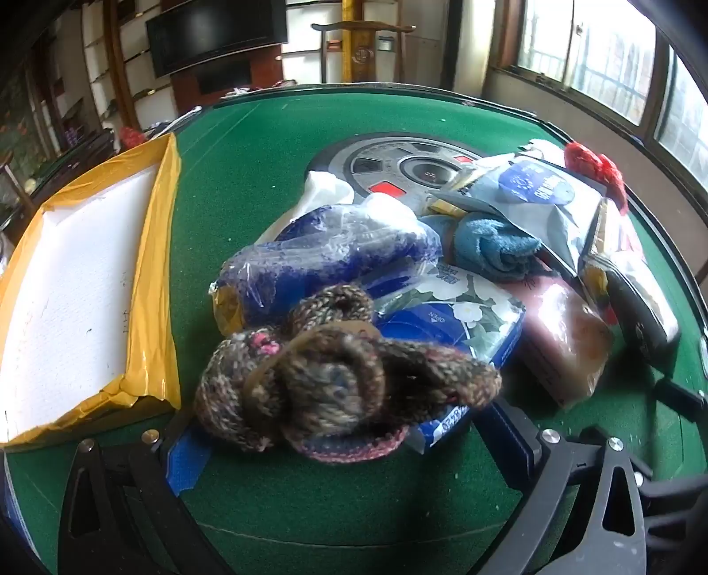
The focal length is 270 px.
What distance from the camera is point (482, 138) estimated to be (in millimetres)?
323

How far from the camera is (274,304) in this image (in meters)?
0.102

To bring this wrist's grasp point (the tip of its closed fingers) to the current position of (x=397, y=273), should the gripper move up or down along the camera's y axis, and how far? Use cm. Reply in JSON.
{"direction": "up", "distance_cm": 4.6}

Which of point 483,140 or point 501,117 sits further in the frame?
point 501,117

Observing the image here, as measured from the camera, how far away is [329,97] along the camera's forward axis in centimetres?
43.7

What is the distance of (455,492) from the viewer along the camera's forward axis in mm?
93

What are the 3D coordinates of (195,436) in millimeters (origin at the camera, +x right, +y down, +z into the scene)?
(-53, 47, 74)

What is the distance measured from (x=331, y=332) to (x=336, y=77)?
2.505 meters

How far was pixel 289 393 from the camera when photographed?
0.227 ft

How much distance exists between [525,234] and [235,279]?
0.489 ft

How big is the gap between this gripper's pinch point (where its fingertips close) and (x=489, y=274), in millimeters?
89

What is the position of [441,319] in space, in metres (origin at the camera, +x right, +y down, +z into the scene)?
(0.040, 0.009, 0.114)

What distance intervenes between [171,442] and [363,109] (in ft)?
1.608

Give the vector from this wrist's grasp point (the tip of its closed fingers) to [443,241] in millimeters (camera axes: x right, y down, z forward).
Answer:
(53, -68, 17)

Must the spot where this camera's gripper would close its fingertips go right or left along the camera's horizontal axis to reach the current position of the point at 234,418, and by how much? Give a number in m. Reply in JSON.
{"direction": "left", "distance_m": 0.035}

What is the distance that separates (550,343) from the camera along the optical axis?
11.3 centimetres

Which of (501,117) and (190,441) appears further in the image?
(501,117)

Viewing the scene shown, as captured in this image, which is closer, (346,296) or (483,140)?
(346,296)

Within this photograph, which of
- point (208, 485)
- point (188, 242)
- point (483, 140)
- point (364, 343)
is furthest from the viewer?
point (483, 140)

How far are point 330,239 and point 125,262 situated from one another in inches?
7.03

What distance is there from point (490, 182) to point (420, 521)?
195 mm

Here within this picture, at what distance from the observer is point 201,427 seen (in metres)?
0.078

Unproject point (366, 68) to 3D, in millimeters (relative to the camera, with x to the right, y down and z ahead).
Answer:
(71, -1049, 907)

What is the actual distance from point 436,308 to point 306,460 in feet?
0.292

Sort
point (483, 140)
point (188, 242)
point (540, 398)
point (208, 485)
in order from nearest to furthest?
point (208, 485), point (540, 398), point (188, 242), point (483, 140)

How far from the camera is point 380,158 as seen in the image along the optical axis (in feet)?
0.839

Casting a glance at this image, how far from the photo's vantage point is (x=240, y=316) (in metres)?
0.105
